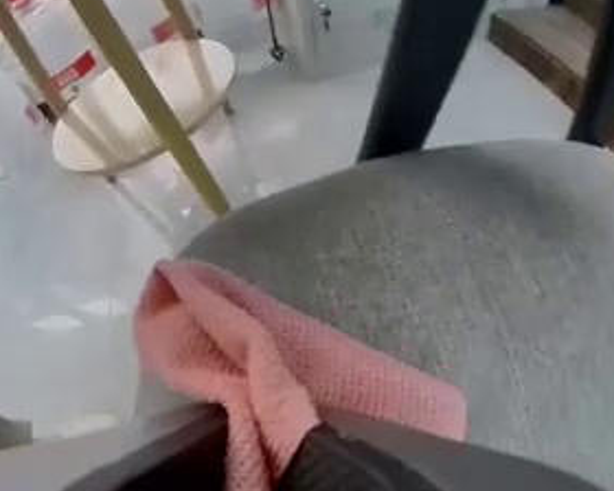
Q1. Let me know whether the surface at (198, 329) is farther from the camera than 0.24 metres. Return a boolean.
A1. False

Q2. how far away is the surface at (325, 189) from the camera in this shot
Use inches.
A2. That's 6.2 inches.

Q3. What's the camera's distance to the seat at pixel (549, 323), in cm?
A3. 11.4 centimetres or so.

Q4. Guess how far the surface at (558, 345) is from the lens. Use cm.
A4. Its depth is about 11.0 centimetres.

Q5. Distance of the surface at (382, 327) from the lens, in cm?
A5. About 11.9 centimetres from the camera.

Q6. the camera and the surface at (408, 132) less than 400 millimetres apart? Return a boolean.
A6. True

